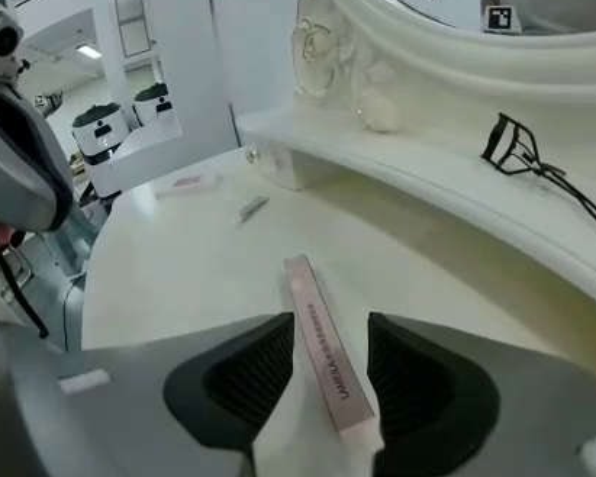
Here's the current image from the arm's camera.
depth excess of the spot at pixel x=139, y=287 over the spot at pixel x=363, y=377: 9.4 centimeters
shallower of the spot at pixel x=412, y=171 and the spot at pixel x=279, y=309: the spot at pixel x=412, y=171
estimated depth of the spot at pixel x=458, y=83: 12.7 centimeters
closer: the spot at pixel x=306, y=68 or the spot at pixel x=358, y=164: the spot at pixel x=358, y=164
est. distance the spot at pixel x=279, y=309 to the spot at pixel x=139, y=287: 16.2 centimeters
